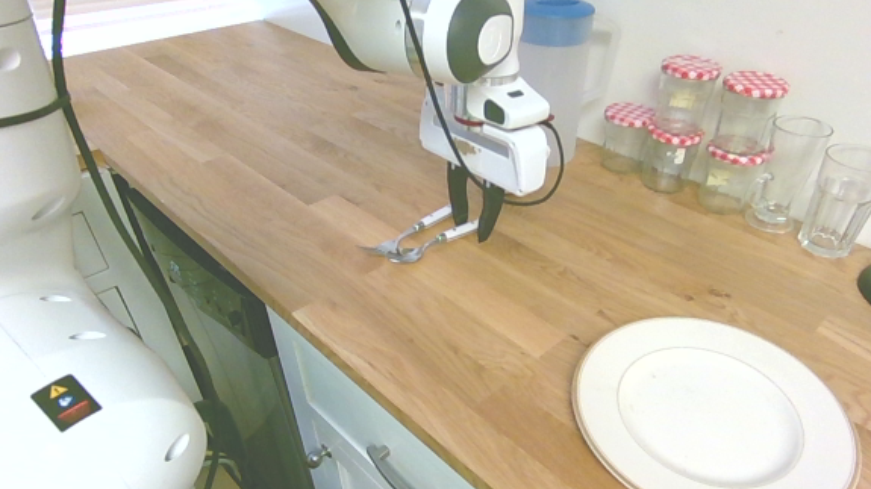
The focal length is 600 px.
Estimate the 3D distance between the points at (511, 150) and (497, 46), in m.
0.121
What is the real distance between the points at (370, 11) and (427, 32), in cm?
6.7
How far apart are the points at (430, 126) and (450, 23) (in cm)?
23.5
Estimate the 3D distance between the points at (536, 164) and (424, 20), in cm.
20.4
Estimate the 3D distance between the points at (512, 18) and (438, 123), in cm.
19.3
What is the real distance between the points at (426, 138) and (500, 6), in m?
0.247
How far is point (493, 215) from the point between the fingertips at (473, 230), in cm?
5.6
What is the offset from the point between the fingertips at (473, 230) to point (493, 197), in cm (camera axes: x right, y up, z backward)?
2.4, 3.4, 7.3
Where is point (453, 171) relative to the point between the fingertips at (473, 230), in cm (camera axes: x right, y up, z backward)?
-2.6, 7.4, 3.2
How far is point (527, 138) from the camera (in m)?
0.662
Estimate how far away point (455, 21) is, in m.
0.541
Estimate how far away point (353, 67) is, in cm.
63.3
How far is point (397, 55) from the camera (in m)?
0.581
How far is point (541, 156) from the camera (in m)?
0.680
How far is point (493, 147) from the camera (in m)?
0.700
